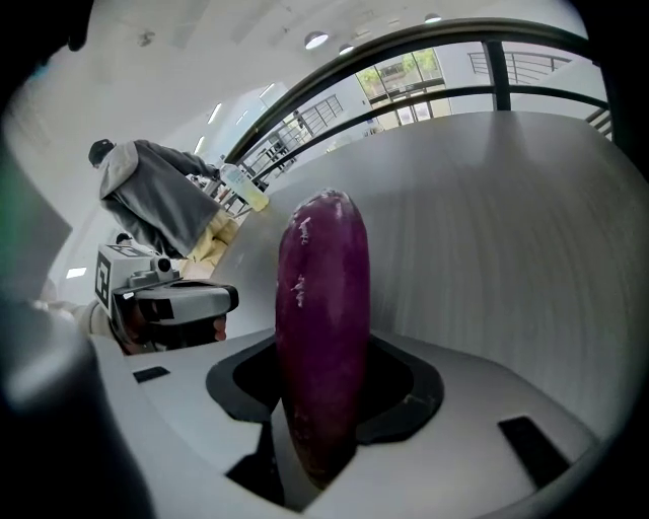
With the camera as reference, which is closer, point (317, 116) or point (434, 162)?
point (434, 162)

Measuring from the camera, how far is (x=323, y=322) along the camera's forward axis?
6.9 cm

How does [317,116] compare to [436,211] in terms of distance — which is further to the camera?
[317,116]

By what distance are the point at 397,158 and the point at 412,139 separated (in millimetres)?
90

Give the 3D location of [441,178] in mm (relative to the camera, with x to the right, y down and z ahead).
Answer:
(163, -109, 174)

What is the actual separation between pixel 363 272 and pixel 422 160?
0.26m

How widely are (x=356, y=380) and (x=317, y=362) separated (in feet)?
0.09

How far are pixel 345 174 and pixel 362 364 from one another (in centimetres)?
33.7

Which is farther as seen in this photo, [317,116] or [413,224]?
[317,116]

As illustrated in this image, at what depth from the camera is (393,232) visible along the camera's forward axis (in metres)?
0.17

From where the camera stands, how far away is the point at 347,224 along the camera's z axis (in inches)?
3.31

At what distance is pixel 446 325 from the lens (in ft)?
0.31

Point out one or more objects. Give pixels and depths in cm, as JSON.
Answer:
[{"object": "eggplant", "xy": [322, 336], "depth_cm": 6.7}]

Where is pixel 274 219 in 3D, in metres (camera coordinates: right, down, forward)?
(-0.132, -0.090, 0.365)

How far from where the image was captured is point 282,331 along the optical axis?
0.241ft

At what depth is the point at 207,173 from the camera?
2.555 feet

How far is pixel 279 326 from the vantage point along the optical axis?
0.08 m

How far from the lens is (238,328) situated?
211 mm
